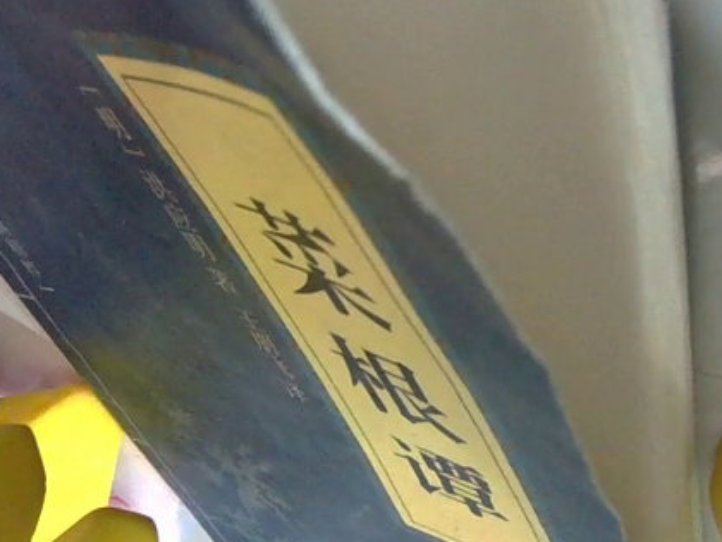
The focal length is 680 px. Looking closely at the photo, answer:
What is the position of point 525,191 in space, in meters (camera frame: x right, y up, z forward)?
(0.017, 0.008, 0.070)

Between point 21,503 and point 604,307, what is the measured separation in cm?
8.0

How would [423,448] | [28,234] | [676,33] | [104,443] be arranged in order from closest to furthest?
[676,33] < [423,448] < [28,234] < [104,443]

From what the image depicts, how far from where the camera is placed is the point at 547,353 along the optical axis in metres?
0.079

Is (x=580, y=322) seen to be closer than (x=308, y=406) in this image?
Yes

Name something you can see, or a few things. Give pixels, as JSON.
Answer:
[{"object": "tilted book", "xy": [219, 288]}]

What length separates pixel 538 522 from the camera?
0.101 m

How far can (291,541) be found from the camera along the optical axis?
0.162 meters

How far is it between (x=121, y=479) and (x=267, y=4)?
0.202m

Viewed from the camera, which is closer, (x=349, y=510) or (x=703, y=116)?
(x=703, y=116)

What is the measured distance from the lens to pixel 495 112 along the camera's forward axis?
0.067 m

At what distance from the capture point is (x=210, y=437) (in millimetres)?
146

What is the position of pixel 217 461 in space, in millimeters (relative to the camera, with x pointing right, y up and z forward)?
(-32, -42, 153)

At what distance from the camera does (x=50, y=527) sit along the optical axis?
18.4cm

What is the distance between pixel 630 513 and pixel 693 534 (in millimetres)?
17

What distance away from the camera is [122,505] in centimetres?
24.8

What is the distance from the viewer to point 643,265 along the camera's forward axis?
0.229 feet
